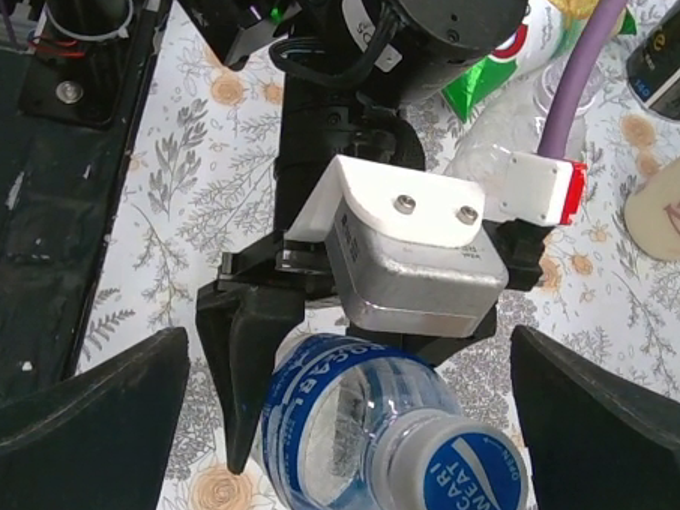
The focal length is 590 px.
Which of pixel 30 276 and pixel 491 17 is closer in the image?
pixel 491 17

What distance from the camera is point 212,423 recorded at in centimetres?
39.8

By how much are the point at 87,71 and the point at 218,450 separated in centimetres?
31.2

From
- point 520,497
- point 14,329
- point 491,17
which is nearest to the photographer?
point 520,497

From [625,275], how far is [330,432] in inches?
16.85

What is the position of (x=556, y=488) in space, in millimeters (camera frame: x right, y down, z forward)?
(43, 46, 114)

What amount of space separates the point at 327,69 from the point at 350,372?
0.124 m

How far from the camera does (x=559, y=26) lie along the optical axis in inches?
20.59

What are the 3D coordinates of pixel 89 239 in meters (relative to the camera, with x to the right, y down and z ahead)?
(-0.182, -0.011, 0.432)

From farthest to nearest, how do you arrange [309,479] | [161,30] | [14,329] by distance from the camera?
[161,30] → [14,329] → [309,479]

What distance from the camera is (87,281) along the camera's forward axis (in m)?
0.420

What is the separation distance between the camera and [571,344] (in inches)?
18.80

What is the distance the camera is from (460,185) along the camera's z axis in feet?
0.573

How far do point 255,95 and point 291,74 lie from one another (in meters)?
0.273

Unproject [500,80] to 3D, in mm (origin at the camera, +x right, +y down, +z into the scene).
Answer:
(139, -151, 509)

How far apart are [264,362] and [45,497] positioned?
146 millimetres

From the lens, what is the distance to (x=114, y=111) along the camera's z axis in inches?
18.37

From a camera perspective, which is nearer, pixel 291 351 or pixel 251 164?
pixel 291 351

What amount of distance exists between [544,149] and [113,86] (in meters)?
0.403

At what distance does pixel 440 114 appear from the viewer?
537 mm

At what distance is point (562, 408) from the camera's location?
0.365ft

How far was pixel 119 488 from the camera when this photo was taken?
10.7 cm

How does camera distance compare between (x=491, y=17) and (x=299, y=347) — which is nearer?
(x=491, y=17)
